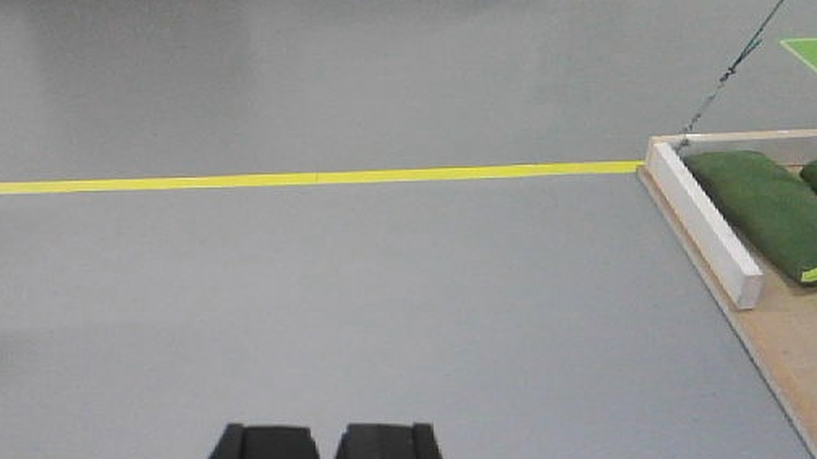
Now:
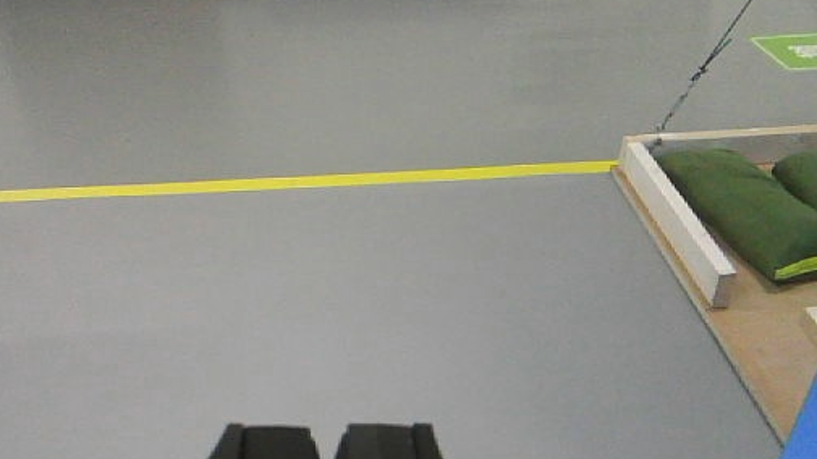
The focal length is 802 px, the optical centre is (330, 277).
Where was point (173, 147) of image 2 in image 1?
[199, 142]
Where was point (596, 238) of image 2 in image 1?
[620, 238]
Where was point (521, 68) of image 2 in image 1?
[548, 68]
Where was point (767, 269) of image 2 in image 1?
[794, 271]
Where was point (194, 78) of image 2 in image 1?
[221, 74]
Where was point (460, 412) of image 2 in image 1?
[481, 408]
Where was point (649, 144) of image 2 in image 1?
[676, 145]
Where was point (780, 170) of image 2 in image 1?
[808, 173]
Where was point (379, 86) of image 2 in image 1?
[404, 84]
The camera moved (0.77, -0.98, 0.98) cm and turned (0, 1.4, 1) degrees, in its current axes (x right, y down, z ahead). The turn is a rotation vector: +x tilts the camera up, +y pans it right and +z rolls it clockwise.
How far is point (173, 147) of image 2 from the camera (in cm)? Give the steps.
Same point in image 1: (199, 142)
Lens distortion: small
With the camera's turn undone = (199, 142) rotated by (0, -1.4, -1) degrees = (176, 144)
Disparity in x = 176 - 173 = 3 px, too small to triangulate
Estimated depth: about 211.4 cm
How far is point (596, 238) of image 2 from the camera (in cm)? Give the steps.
Same point in image 1: (620, 238)
Lens distortion: small
With the camera's turn undone = (620, 238) rotated by (0, -1.4, -1) degrees = (597, 233)
Disparity in y = 233 - 238 = -5 px, too small to triangulate
Estimated depth: about 167.6 cm
